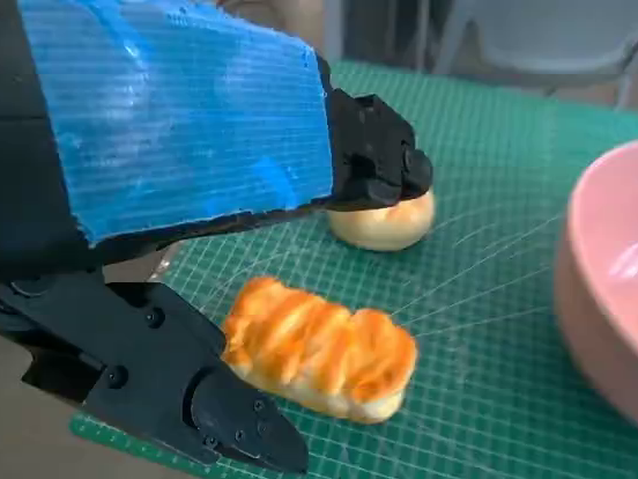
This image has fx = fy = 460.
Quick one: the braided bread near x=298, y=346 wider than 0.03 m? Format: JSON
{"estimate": true}

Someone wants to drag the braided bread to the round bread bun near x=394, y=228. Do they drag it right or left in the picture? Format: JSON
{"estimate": "right"}

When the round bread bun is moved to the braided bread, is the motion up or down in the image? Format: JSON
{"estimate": "down"}

